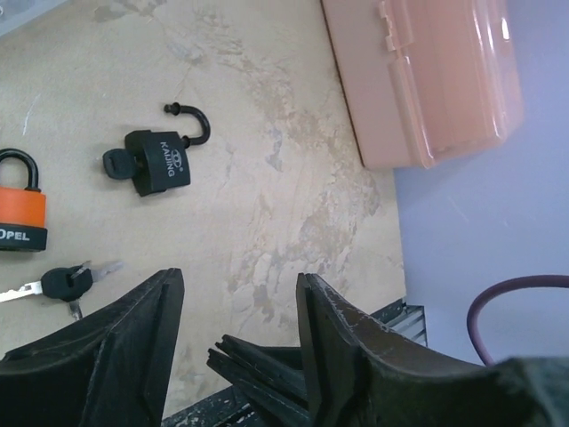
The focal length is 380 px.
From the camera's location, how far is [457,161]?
2.410 ft

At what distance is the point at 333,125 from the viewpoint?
23.88 inches

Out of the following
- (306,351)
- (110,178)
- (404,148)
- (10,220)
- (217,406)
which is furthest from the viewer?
(404,148)

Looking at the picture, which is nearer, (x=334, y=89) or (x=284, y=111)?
(x=284, y=111)

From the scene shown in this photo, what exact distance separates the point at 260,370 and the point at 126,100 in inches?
10.90

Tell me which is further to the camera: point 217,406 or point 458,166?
point 458,166

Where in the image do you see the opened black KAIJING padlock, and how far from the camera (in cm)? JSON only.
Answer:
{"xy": [156, 160], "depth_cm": 32.5}

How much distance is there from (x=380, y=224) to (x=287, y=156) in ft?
0.882

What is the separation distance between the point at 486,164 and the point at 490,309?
0.860 ft

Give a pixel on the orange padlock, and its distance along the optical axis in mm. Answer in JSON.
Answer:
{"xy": [6, 213], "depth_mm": 241}

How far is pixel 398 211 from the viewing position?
2.661 ft

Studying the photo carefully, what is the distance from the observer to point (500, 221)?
0.696 metres

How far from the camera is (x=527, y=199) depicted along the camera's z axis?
667mm

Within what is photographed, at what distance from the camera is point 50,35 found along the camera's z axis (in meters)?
0.292

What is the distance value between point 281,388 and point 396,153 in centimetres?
50.4

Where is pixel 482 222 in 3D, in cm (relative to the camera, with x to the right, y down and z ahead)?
(35.7, 1.7, 71.4)

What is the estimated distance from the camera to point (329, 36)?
0.619m

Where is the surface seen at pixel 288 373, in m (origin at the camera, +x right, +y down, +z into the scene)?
(0.002, 0.071, 0.170)

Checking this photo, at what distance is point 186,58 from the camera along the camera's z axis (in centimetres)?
39.6
